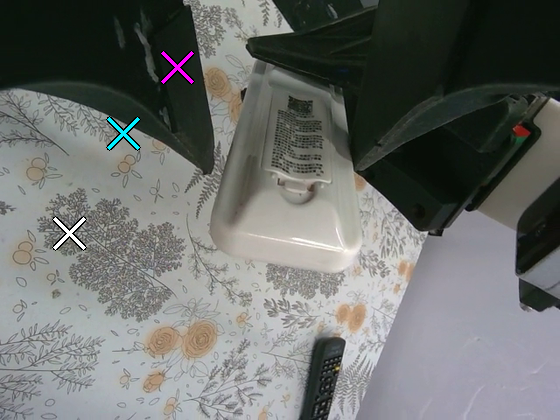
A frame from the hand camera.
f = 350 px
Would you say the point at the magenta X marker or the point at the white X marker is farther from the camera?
the point at the white X marker
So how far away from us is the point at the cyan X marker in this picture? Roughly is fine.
0.28 m
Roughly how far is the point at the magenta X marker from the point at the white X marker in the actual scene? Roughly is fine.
0.22 m
